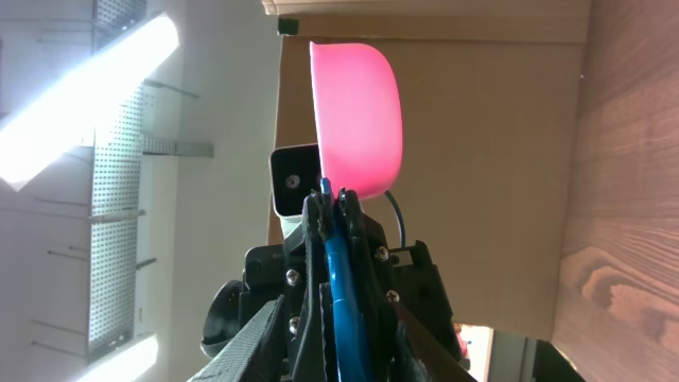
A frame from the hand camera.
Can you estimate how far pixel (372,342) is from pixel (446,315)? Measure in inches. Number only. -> 3.9
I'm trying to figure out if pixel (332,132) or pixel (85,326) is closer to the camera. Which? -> pixel (332,132)
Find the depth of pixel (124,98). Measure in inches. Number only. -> 74.7
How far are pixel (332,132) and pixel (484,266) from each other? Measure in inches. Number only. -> 31.0
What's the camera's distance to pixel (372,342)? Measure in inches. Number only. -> 3.1
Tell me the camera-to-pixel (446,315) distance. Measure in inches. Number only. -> 6.5
